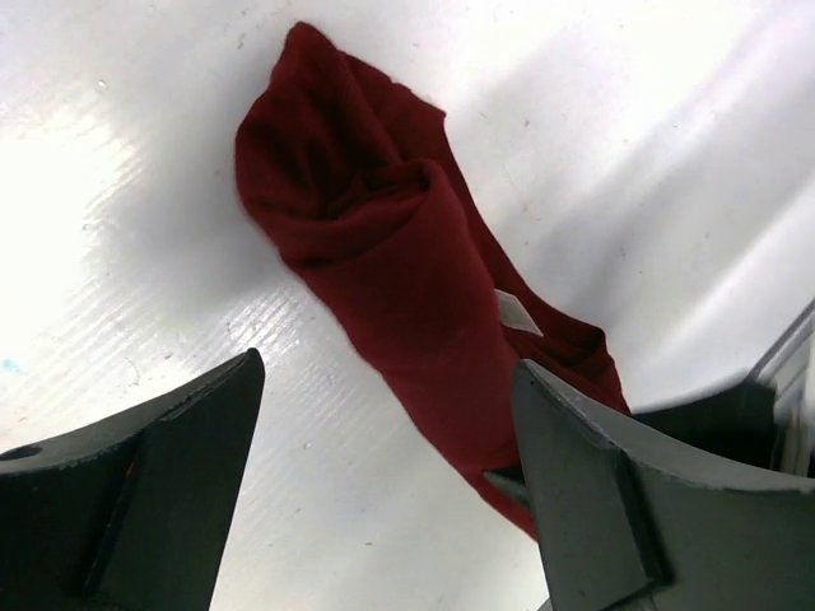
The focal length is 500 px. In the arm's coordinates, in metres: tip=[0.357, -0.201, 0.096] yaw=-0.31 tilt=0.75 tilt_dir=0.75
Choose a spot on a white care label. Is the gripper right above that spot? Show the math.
White care label: pixel (513, 315)
Going straight down, the gripper lands at: (315, 305)
Gap right in the image ≈ 0.104 m
Gap up in the image ≈ -0.013 m
Image right, in the arm's axes = (cos(yaw), sin(yaw)) = (cos(-0.31), sin(-0.31)) = (0.952, -0.305)
Image up, in the arm's axes = (-sin(yaw), cos(yaw)) = (0.305, 0.952)
Move = gap right × image right + gap up × image up = 0.104 × (0.952, -0.305) + (-0.013) × (0.305, 0.952) = (0.095, -0.044) m
Goal = tip + move = (0.357, -0.201) + (0.095, -0.044) = (0.452, -0.245) m
Length of the move = √(0.095² + (-0.044)²) = 0.105 m
Lined up (within 0.02 m)? 0.105 ≥ 0.02, so no
